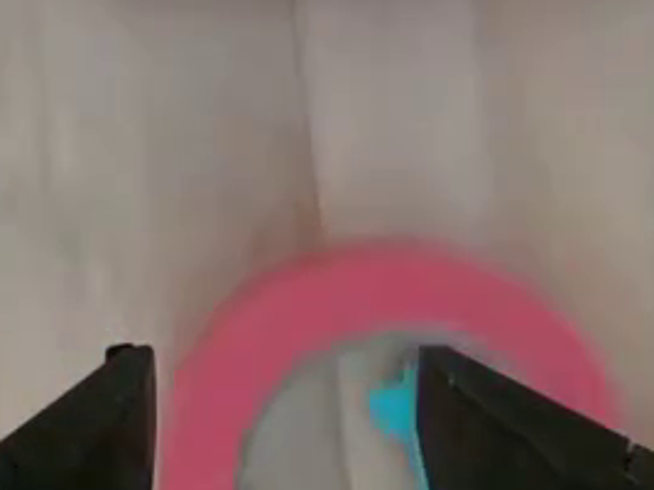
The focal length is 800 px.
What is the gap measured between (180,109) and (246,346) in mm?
64

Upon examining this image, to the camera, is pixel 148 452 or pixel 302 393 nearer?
pixel 148 452

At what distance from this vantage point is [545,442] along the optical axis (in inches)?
3.14

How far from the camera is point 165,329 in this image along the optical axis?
0.690 feet

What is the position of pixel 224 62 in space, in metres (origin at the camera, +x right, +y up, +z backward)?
(-0.027, 0.048, -0.206)

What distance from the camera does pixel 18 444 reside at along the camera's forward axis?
72 millimetres

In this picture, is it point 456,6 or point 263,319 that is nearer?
point 263,319

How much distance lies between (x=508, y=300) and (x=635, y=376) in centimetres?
5.8

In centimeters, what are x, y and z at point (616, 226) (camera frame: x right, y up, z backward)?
(7.9, 0.5, -23.2)

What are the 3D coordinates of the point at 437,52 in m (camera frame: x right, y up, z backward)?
(0.028, 0.051, -0.217)

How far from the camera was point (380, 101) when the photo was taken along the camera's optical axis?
0.706 feet

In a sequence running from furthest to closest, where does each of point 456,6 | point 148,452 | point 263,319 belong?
point 456,6, point 263,319, point 148,452

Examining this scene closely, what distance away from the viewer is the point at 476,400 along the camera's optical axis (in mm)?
91

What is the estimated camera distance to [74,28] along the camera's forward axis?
0.197 meters

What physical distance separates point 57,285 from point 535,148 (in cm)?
13.4

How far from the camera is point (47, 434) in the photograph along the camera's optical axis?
0.075 meters

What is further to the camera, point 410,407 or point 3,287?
point 410,407

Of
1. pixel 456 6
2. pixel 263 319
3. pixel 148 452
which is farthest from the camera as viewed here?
pixel 456 6

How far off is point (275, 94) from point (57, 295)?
3.09 inches

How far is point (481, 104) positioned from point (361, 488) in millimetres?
111

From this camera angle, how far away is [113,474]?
7.7 centimetres

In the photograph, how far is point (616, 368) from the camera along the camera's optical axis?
0.237 metres

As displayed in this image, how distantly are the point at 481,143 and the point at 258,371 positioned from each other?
0.087 metres
